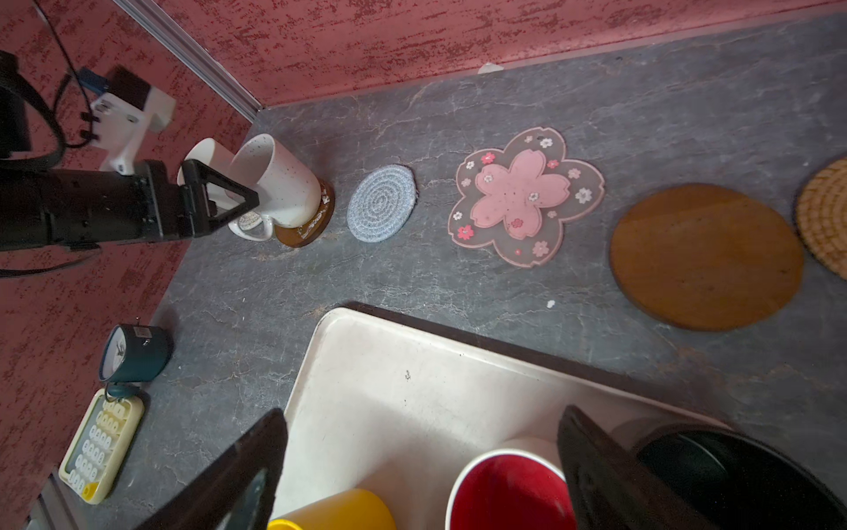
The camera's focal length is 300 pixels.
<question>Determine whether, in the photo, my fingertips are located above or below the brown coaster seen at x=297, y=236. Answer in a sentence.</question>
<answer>In the photo, the fingertips are below the brown coaster seen at x=297, y=236.</answer>
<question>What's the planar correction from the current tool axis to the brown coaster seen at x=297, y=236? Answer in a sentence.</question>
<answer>To line the gripper up with the brown coaster seen at x=297, y=236 in its own frame, it should move 17.8 centimeters to the left and 7.7 centimeters down.</answer>
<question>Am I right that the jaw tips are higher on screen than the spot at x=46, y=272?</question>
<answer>No.</answer>
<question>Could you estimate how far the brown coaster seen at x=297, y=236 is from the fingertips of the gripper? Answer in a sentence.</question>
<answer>The brown coaster seen at x=297, y=236 is located 39.1 centimeters from the end effector's fingertips.</answer>
